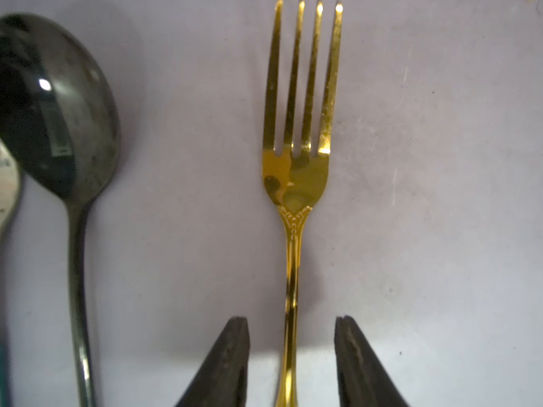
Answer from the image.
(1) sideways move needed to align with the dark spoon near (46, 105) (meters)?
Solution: From here, 0.073 m to the left.
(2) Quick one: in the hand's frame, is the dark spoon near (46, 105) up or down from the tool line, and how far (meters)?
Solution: Nudge it 0.071 m up.
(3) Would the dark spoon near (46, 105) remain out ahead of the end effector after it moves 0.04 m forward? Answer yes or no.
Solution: No.
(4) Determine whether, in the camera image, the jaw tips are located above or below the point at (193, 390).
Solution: In the camera image, the jaw tips are above the point at (193, 390).
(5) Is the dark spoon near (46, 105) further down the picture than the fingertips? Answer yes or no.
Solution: No.
